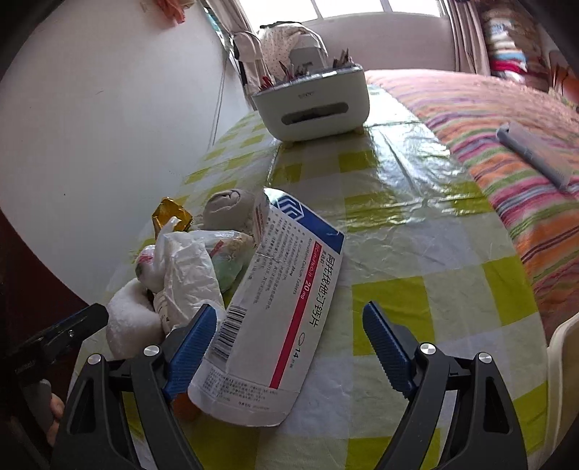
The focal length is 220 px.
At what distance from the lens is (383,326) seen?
0.287 ft

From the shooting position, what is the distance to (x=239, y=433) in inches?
4.23

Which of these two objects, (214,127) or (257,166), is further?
(214,127)

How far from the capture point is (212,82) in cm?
93.1

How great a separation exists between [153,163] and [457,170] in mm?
828

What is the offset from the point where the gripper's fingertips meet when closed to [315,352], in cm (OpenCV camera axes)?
(1.6, 3.5, 0.7)

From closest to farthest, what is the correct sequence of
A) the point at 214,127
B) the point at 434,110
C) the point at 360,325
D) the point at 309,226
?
the point at 360,325, the point at 309,226, the point at 434,110, the point at 214,127

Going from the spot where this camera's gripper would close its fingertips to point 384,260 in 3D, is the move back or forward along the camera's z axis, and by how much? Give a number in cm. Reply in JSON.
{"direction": "forward", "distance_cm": 3.7}

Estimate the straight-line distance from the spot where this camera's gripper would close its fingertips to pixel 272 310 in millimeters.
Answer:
14

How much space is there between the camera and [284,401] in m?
0.109

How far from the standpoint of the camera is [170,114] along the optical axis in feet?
2.250

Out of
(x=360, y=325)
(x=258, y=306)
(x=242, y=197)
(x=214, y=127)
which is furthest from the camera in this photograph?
(x=214, y=127)

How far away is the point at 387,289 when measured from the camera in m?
0.150

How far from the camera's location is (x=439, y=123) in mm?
314

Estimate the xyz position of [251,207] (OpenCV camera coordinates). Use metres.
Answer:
(-0.043, -0.042, 0.244)

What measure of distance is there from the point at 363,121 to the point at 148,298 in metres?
0.407

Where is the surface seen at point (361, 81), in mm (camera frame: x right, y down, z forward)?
(116, -266, 273)

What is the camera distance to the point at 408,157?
252mm

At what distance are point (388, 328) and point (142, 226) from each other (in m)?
0.725

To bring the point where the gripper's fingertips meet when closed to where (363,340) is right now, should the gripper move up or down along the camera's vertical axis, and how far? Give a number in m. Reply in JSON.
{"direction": "down", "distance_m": 0.026}

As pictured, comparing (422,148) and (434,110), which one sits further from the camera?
(434,110)

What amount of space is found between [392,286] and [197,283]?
13.8cm

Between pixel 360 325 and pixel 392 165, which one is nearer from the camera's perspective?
pixel 360 325

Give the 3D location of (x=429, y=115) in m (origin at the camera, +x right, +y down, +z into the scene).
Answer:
(0.301, -0.280, 0.349)

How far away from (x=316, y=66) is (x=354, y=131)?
1714 mm

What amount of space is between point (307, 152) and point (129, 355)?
36.8 cm

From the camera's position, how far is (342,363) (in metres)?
0.126
